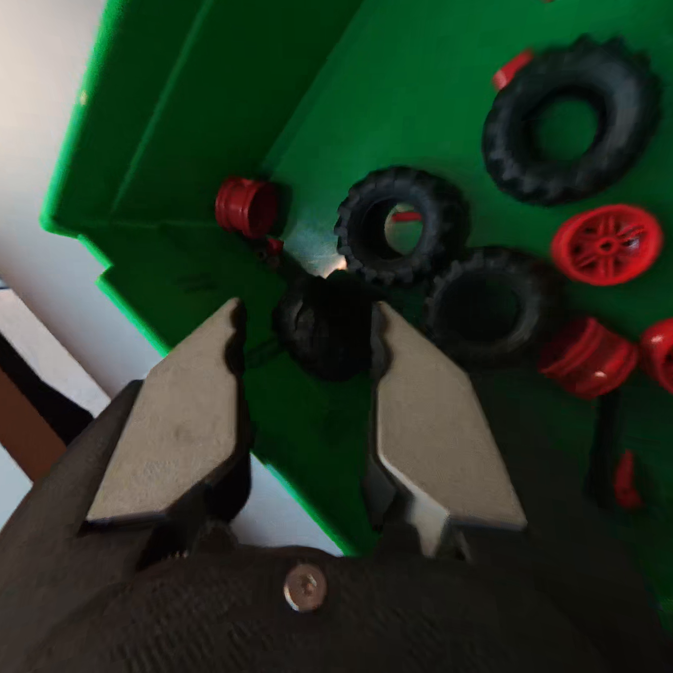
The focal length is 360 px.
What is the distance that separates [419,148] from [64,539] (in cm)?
19.4

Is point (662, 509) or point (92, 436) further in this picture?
point (662, 509)

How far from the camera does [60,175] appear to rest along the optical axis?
0.125 m

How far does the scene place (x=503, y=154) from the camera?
0.147 meters

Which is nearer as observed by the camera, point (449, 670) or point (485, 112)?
point (449, 670)

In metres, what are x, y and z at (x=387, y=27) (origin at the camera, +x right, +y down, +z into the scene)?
(0.023, -0.145, 0.170)

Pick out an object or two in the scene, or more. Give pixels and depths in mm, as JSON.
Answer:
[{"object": "black tyre", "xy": [322, 330], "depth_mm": 160}, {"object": "black axle", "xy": [606, 442], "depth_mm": 185}, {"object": "green bin", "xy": [206, 62], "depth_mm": 135}, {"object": "red hub", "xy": [248, 205], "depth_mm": 182}]

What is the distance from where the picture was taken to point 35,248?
28.1 cm

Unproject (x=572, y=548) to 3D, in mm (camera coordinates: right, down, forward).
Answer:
(38, 34, 61)

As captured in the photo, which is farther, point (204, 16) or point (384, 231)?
point (384, 231)

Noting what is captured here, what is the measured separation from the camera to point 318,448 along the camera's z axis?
14.3cm

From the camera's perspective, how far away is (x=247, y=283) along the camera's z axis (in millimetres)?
190

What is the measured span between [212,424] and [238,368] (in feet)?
0.110

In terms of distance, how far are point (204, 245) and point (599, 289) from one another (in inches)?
7.54

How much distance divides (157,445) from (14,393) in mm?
288

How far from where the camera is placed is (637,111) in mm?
134

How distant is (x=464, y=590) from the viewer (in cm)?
5.1

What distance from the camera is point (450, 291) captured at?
167 mm
